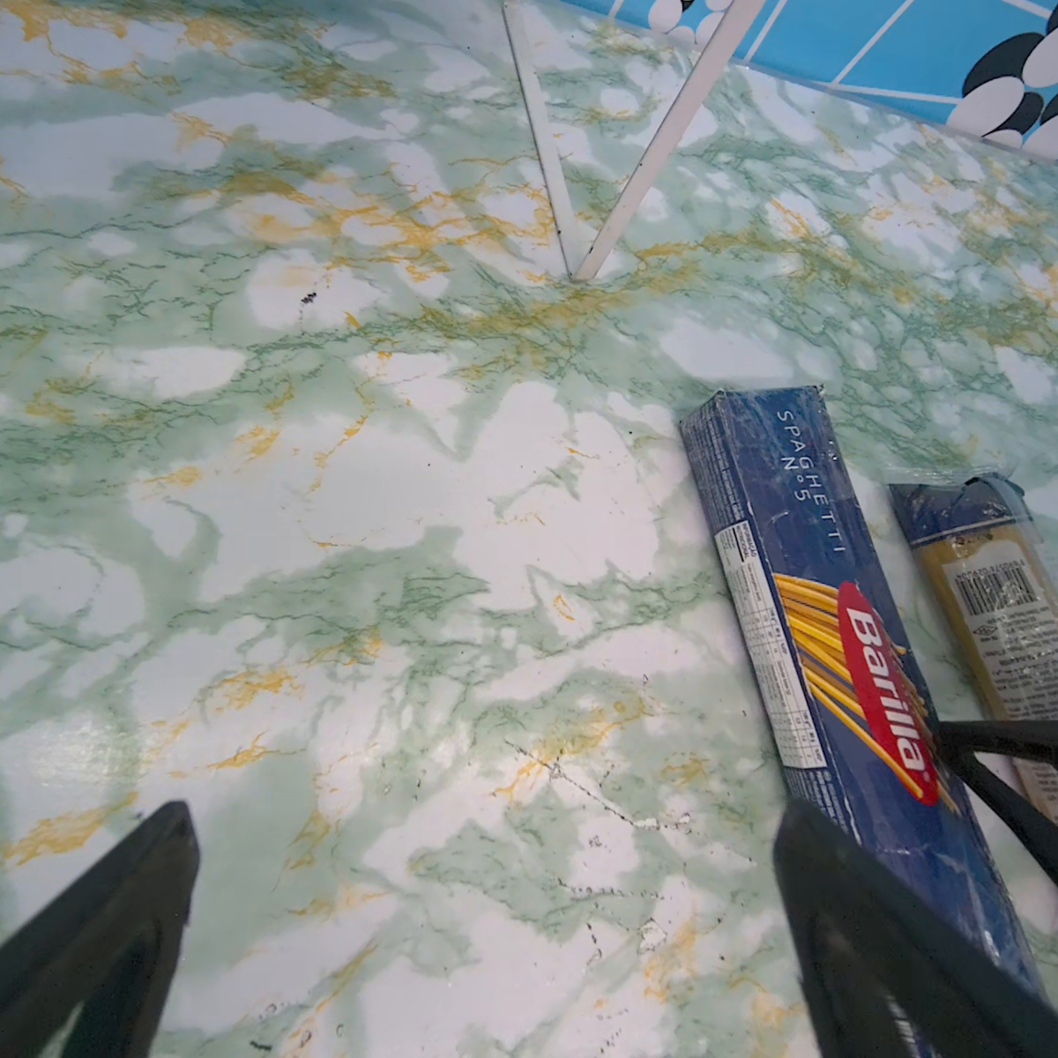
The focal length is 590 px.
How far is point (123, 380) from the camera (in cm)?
24.2
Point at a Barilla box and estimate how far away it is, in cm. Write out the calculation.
Location: (843, 685)
Endpoints: (773, 732), (921, 677)
Size in the image = √((921 − 773)² + (732 − 677)²) = 158 px
Real size ≈ 6.8 cm
Depth = focal length × real size ÷ size in the image = 590 × 6.8 ÷ 158 = 25.4 cm
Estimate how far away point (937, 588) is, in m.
0.317
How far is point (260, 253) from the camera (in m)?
0.279
